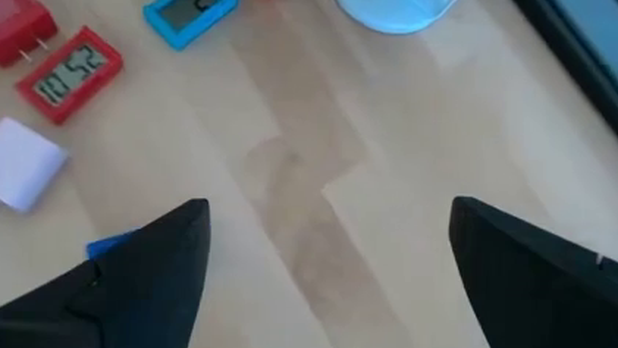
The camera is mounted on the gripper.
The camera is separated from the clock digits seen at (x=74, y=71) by 30.7 cm.
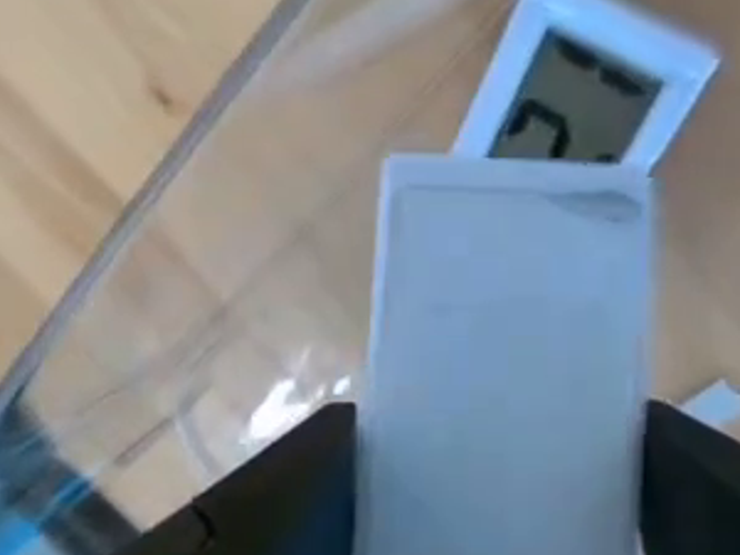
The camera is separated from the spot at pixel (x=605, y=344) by 9.6 cm.
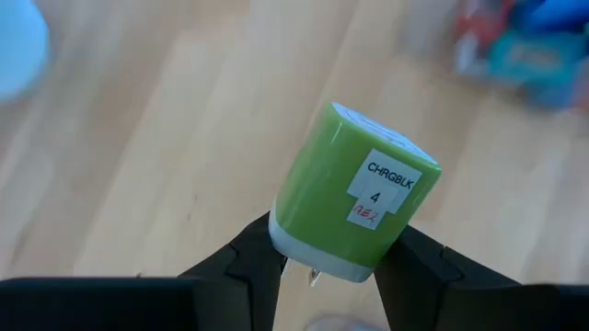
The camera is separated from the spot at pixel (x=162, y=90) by 26.0 cm.
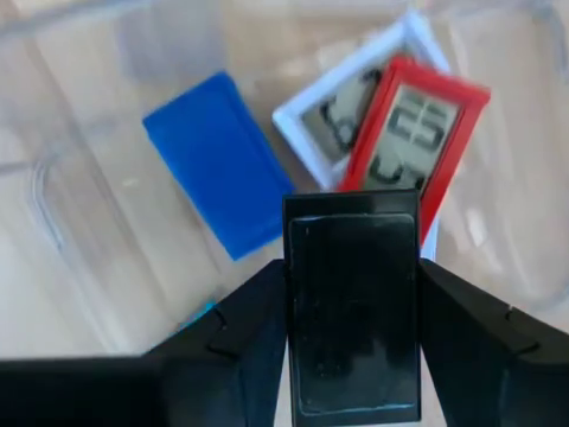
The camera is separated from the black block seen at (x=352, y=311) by 9.6 cm.
